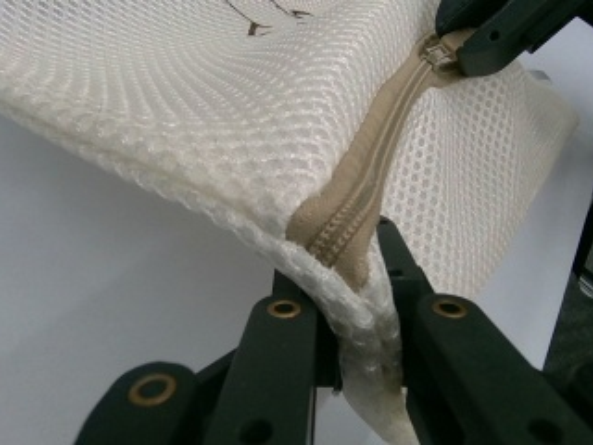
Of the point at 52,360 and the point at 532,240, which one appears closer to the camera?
the point at 52,360

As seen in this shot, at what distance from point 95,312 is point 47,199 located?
0.044m

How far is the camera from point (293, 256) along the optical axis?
75 millimetres

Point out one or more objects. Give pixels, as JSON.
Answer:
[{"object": "beige zipper", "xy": [382, 156]}]

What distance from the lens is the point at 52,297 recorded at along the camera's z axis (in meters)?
0.118

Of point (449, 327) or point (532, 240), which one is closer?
point (449, 327)

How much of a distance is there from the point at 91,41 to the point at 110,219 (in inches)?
2.42

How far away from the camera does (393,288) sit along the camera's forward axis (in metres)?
0.076

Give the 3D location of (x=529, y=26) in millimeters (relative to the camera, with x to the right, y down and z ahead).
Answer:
(77, -65, 132)

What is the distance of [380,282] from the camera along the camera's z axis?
0.248 ft

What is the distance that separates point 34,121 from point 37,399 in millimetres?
71

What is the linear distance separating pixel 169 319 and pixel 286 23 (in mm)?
157

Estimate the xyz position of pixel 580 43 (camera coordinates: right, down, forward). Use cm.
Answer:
(25.7, -16.1, 35.6)

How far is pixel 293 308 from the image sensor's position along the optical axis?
72 mm

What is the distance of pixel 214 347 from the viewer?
4.90 inches

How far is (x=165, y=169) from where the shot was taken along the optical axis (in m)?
0.083

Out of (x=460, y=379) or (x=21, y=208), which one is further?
(x=21, y=208)

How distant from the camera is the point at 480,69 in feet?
0.476
